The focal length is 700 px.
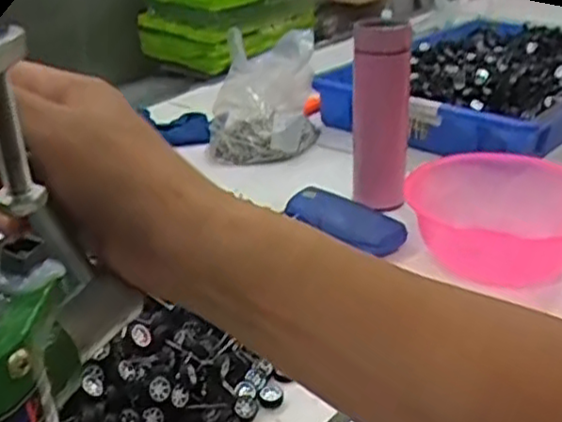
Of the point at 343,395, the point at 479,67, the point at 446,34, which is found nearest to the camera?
the point at 343,395

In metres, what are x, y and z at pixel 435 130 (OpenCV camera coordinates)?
(0.224, -0.117, 1.026)

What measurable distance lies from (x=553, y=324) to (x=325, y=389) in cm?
9.6

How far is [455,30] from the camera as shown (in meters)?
1.83

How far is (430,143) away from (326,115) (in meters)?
0.19

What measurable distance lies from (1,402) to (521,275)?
2.078 ft

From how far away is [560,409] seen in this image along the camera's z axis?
27.2 cm

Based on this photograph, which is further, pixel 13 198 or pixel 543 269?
pixel 543 269

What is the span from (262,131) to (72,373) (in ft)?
2.57

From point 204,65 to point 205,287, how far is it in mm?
2335

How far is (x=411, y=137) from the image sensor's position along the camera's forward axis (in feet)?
3.46

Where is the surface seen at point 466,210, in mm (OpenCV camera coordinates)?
(232, -1, 887)

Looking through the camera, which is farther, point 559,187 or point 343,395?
point 559,187

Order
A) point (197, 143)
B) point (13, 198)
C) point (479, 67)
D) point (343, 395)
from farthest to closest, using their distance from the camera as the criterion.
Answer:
point (479, 67)
point (197, 143)
point (343, 395)
point (13, 198)

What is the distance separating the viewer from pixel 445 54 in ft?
4.56

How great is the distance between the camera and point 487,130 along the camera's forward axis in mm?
988

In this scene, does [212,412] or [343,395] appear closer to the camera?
[343,395]

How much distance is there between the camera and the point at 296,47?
1098 millimetres

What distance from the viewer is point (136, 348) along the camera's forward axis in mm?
524

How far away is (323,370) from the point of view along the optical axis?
0.28m

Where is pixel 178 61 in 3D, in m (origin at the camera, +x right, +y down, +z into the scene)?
(-0.374, -0.544, 2.528)

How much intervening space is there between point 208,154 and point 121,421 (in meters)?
0.58

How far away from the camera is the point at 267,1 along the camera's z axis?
2871 mm
